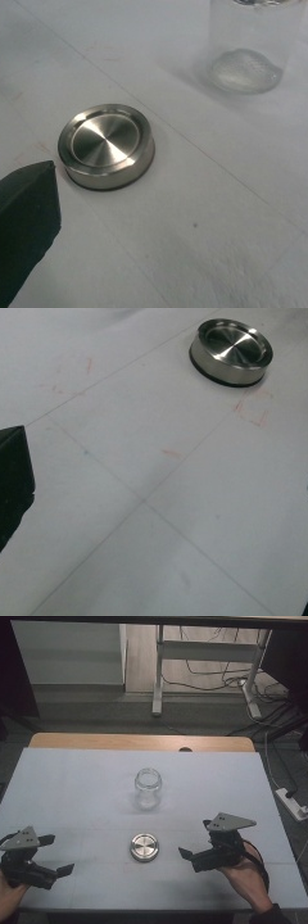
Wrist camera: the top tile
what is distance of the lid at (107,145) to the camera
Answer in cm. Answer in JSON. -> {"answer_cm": 21.0}
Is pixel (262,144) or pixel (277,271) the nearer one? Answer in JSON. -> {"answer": "pixel (277,271)"}
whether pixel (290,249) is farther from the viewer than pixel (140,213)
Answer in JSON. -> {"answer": false}
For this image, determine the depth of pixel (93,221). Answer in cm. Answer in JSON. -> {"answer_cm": 19.4}
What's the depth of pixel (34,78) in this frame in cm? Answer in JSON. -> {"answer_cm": 29.6}
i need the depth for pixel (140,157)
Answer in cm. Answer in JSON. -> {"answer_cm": 20.0}
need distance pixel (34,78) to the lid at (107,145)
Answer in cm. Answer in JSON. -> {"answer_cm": 14.3}
